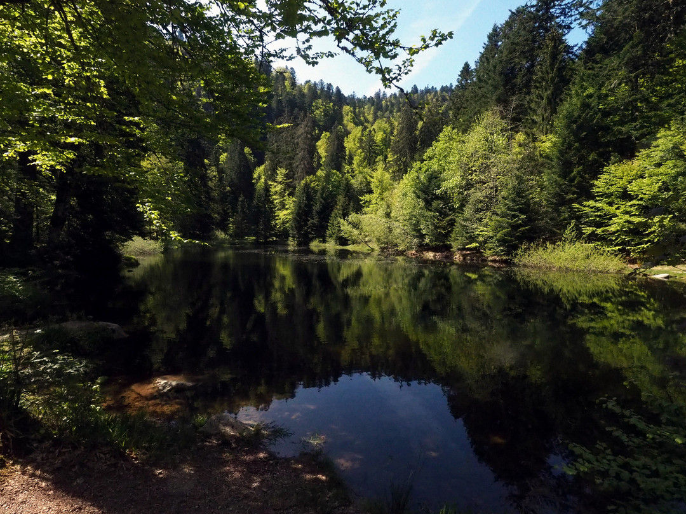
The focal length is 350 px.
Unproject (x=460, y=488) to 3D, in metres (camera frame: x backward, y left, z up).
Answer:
(-4.85, -1.62, -3.19)

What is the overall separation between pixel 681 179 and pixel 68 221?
97.7ft

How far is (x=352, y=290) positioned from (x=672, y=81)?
1044 inches

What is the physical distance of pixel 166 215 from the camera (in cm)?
855

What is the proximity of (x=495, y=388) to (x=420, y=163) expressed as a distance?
39.0m

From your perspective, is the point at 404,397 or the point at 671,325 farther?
the point at 671,325

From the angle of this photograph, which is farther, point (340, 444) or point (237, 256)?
point (237, 256)

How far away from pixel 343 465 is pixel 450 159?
3520cm

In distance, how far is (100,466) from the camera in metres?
3.90

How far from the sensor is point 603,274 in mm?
23312

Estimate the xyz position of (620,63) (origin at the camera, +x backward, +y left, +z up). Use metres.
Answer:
(-26.52, -20.92, 14.56)

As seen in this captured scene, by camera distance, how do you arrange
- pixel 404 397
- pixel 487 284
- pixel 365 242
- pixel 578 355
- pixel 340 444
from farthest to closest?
pixel 365 242 → pixel 487 284 → pixel 578 355 → pixel 404 397 → pixel 340 444

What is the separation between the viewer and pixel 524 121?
3497 cm

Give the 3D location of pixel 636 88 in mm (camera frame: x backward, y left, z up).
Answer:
(-25688, -21424, 12299)

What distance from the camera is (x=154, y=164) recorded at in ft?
34.9

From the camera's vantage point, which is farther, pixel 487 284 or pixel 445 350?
pixel 487 284

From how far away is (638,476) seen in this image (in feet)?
11.3

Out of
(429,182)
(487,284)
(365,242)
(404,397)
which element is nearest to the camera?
(404,397)

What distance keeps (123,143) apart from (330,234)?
45.7m

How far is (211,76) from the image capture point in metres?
6.10

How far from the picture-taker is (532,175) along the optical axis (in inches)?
1187

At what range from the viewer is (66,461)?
3.81m

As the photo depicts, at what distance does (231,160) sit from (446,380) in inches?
3007
